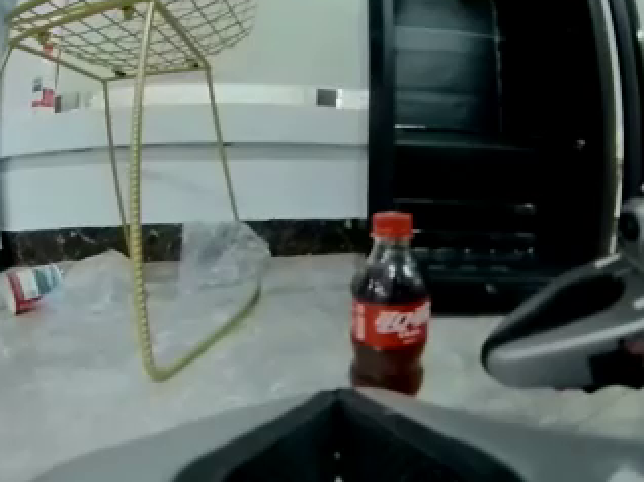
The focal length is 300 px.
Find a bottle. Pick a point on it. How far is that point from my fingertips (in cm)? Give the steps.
Where the fingertips would meet: pixel (347, 379), depth ≈ 11.0 cm
Bottle: pixel (389, 296), depth ≈ 20.6 cm
Forward = object depth − fingertip depth = 20.6 − 11.0 = 9.6 cm
Right of the fingertips ≈ 3.6 cm
Down from the fingertips ≈ -1.3 cm
Distance = √(forward² + right² + down²) = √(9.6² + 3.6² + (-1.3)²) = 10.3 cm
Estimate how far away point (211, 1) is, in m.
0.81
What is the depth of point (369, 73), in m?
0.36
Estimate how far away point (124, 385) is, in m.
0.24
